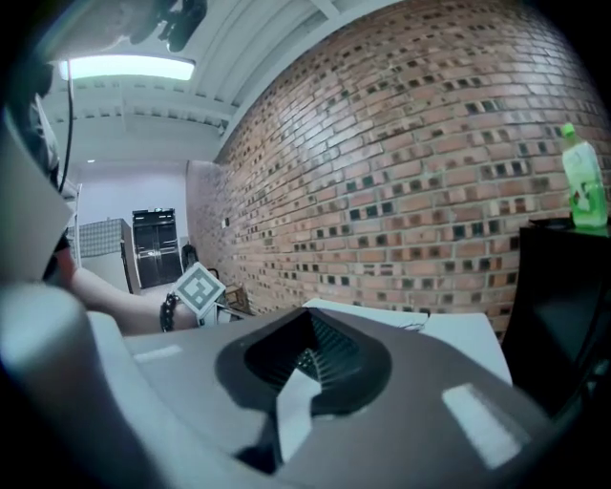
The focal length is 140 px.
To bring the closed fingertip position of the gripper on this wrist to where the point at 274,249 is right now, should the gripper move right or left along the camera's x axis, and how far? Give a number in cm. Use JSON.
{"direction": "left", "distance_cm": 22.6}

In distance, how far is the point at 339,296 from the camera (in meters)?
0.69

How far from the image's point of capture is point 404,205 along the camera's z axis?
0.46m

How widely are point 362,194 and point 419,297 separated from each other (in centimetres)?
46.7

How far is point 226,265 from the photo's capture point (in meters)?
1.80

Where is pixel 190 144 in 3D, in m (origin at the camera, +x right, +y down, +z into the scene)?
(-1.675, -1.369, 1.495)

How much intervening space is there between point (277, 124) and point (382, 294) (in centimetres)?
120.8

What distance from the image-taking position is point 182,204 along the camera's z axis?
12.654ft

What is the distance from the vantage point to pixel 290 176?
0.81 meters

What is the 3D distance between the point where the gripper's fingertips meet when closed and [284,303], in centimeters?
99.6

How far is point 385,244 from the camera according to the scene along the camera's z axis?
20.58 inches

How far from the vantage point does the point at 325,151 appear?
64.1cm

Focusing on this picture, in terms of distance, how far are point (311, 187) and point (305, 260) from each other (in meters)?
0.40

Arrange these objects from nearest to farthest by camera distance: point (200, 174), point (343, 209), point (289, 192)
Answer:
1. point (343, 209)
2. point (289, 192)
3. point (200, 174)

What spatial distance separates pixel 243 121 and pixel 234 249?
4.577 feet

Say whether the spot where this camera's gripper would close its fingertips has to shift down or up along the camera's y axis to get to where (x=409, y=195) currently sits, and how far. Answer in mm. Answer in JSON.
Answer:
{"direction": "up", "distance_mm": 214}

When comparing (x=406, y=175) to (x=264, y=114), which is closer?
(x=406, y=175)

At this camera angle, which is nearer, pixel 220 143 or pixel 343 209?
pixel 343 209

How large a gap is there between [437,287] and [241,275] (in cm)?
164.9

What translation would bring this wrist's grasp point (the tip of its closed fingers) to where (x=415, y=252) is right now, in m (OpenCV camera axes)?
(0.397, -0.009, 0.342)

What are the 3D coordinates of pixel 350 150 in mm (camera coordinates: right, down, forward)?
(189, -393, 557)

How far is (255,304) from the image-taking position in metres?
1.36

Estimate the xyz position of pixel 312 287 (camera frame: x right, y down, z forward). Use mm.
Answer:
(29, 267, 800)

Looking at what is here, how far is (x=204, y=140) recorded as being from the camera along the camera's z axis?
1593mm

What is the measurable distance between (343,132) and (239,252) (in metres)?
1.40

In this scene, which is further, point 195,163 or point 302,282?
point 195,163

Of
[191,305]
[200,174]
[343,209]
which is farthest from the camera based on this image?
[200,174]
